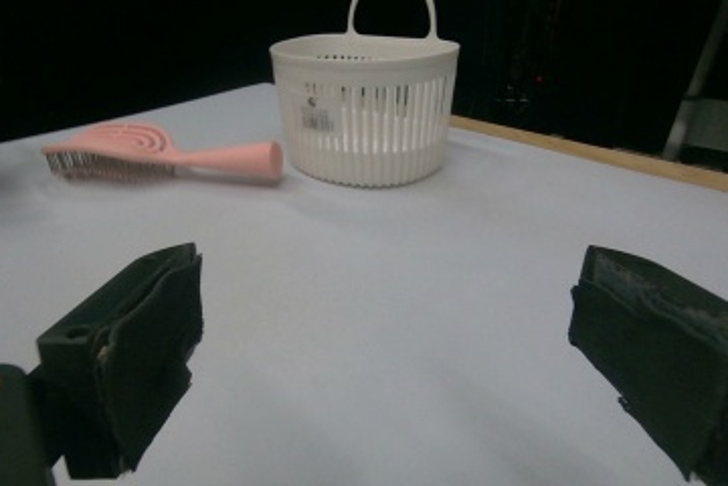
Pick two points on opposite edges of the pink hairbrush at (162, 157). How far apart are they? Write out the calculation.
Physical size ≈ 4.1 cm
Opposite edges: (162, 130), (162, 175)
Apparent size = 175 − 130 = 45 px
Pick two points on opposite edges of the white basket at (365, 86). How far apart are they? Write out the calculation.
Physical size ≈ 13.8 cm
Opposite edges: (280, 93), (451, 93)
Apparent size = 451 − 280 = 171 px
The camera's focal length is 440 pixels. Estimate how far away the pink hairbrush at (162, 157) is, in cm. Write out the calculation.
Distance = focal length × physical size ÷ apparent size = 440 × 4.1 ÷ 45 = 40.1 cm
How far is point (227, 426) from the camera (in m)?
0.182
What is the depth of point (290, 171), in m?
0.403
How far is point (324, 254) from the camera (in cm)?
28.7
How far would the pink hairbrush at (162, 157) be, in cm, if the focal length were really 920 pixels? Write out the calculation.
Distance = focal length × physical size ÷ apparent size = 920 × 4.1 ÷ 45 = 83.8 cm
